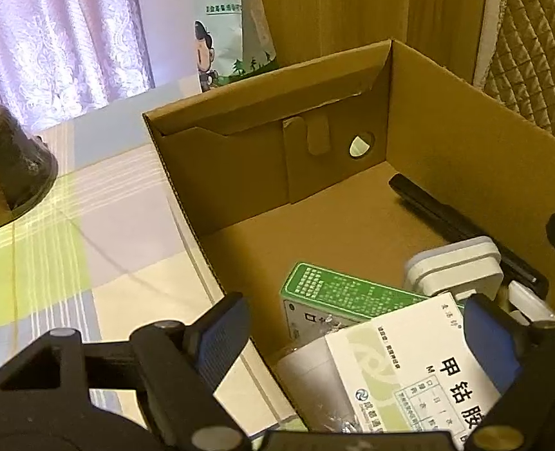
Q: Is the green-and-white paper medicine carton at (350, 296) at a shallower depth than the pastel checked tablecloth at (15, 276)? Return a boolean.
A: true
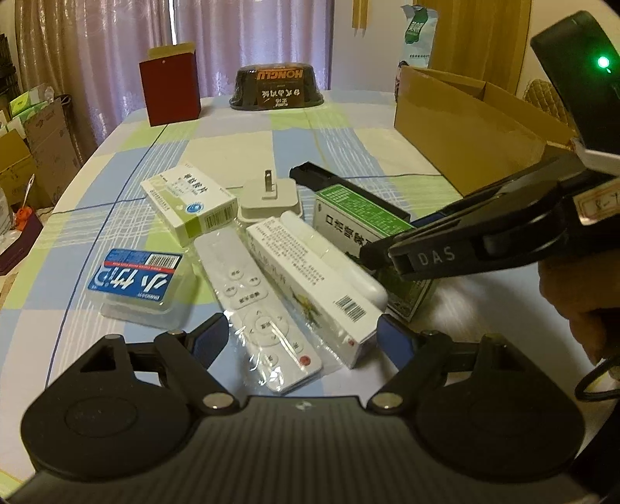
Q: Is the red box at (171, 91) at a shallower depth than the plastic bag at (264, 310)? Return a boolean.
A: false
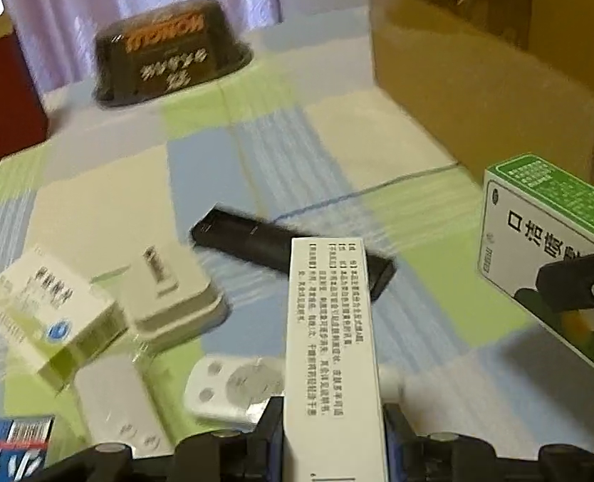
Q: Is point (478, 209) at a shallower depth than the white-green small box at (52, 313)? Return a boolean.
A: false
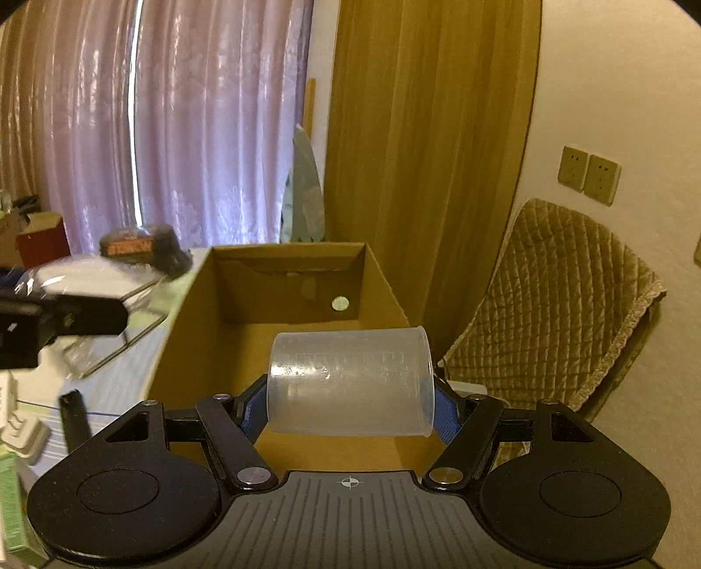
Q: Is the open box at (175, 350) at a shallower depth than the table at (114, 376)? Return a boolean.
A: true
